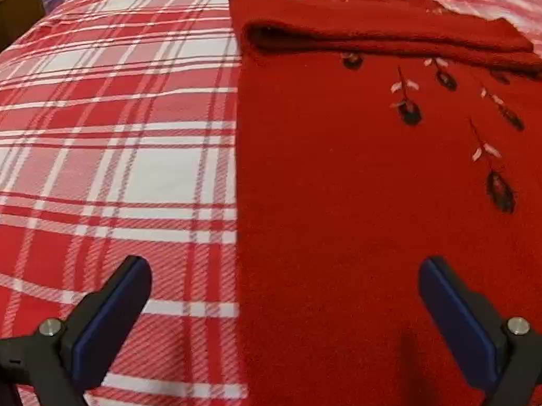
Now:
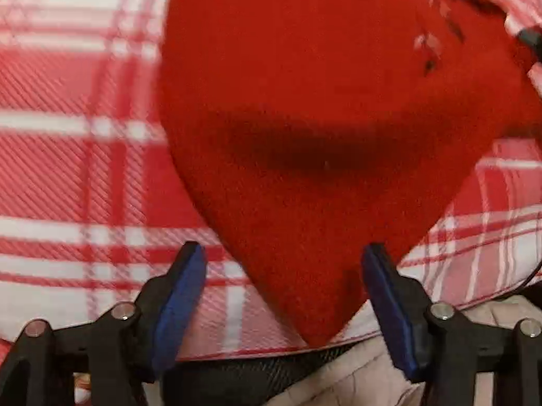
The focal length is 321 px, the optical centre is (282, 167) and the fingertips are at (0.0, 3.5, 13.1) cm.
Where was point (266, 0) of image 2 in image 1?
[323, 165]
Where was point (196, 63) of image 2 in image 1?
[270, 246]
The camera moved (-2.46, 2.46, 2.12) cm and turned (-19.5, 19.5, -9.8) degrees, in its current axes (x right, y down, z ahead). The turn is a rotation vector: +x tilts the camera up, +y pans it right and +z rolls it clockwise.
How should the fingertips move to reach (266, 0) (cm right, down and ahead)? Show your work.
Same point in image 1: (323, 165)
Lens distortion: too large to triangulate
Depth by eye ≈ 15.3 cm
Right of the camera ≈ -0.8 cm
Down from the camera ≈ -8.8 cm
From the fingertips = (right, down, depth) - fingertips = (-0.8, -8.8, 15.3) - (0.0, 3.5, 13.1) = (-0.8, -12.3, 2.2) cm
Would the fingertips close on that exact spot? no
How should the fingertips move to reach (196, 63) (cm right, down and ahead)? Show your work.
Same point in image 1: (270, 246)
Lens distortion: too large to triangulate
Depth by eye ≈ 12.8 cm
Right of the camera ≈ -3.7 cm
Down from the camera ≈ -4.4 cm
From the fingertips = (right, down, depth) - fingertips = (-3.7, -4.4, 12.8) - (0.0, 3.5, 13.1) = (-3.7, -7.9, -0.3) cm
Would the fingertips close on that exact spot? no
